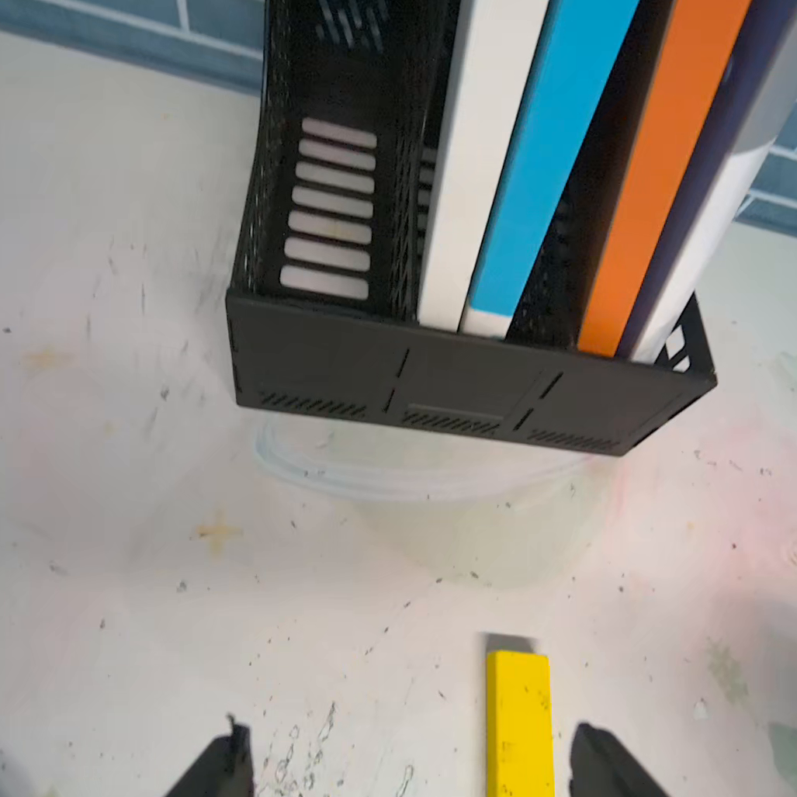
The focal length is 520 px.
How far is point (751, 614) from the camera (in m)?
0.33
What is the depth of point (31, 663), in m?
0.23
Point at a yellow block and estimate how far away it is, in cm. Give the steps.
Location: (518, 674)
Edges: (487, 764), (552, 763)
Apparent size = √((552 - 487)² + (764 - 763)²) = 65 px
Physical size ≈ 3.2 cm
Depth = focal length · physical size / apparent size = 520 · 3.2 / 65 = 25.6 cm
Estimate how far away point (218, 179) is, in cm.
36.7
